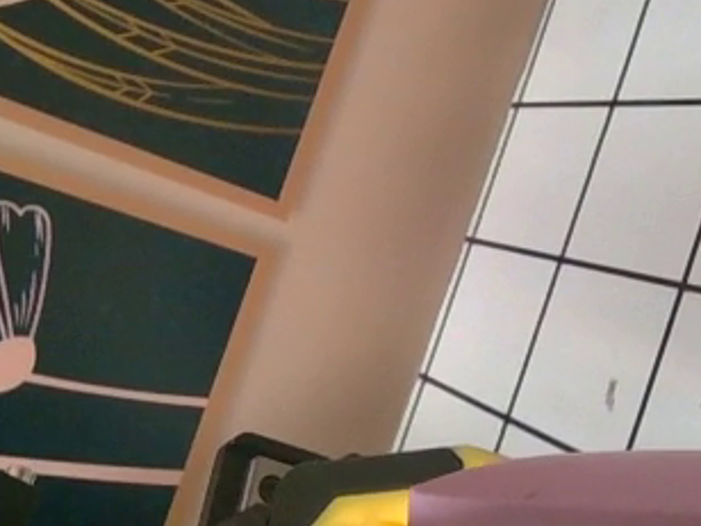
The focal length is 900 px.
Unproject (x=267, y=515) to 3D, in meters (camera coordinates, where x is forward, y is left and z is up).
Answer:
(0.156, 0.014, -0.043)

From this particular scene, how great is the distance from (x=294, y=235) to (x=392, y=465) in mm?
521

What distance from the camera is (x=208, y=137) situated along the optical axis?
0.626 meters

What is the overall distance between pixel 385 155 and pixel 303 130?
6.7 cm

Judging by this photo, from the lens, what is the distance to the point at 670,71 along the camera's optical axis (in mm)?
496

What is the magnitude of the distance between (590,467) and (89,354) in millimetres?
552

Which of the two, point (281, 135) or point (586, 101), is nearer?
point (586, 101)

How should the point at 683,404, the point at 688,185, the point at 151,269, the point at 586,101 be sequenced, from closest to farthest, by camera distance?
the point at 683,404 < the point at 688,185 < the point at 586,101 < the point at 151,269

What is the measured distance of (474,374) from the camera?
570 mm

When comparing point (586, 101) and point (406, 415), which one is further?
point (406, 415)

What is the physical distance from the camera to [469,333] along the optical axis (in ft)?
1.933

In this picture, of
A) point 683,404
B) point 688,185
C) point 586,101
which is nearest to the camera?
point 683,404

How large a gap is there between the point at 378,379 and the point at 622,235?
0.262 meters

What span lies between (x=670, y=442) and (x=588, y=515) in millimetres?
379

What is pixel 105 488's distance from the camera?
62.3cm

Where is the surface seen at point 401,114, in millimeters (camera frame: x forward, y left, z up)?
(680, -40, 112)

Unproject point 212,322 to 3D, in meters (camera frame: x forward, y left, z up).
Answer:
(0.641, 0.094, -0.041)

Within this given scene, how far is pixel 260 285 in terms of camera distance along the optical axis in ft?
2.136

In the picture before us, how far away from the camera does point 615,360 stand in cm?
46.6

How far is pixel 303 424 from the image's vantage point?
67.4cm

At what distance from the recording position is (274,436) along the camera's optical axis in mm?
665

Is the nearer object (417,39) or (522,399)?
(522,399)

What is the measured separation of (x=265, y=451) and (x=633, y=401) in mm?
309
